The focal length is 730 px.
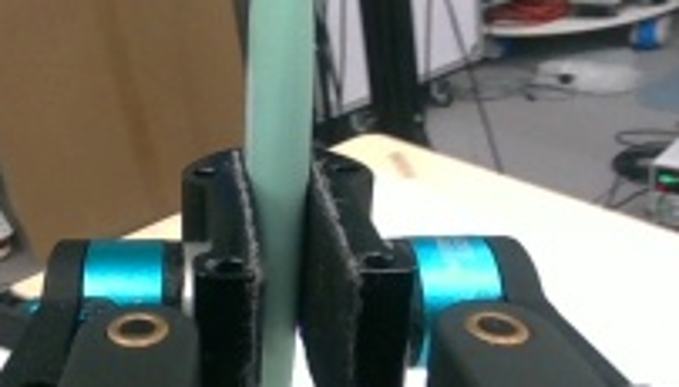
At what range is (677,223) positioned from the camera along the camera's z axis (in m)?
1.80

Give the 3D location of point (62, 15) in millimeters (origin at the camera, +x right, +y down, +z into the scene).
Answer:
(-733, -475, 1835)

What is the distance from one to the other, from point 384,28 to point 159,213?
974mm

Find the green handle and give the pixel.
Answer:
[280, 18]

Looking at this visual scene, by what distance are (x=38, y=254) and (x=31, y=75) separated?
52.1 centimetres

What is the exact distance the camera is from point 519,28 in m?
3.02

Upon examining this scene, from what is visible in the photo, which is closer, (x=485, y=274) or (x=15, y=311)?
(x=485, y=274)

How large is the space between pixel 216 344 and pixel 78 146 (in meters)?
2.03

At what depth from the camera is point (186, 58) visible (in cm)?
207.6

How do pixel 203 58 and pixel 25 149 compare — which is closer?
pixel 25 149

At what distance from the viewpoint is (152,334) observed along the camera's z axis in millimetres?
67

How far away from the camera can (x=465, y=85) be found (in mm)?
2956

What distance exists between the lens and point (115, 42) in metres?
1.94

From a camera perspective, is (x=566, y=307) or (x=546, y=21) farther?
(x=546, y=21)

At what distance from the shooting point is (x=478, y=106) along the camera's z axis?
8.414 feet

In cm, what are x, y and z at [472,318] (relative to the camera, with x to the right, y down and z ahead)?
(1.2, 1.2, 7.5)

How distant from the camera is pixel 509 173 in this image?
7.364ft

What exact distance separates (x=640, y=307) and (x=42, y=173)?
5.782 ft
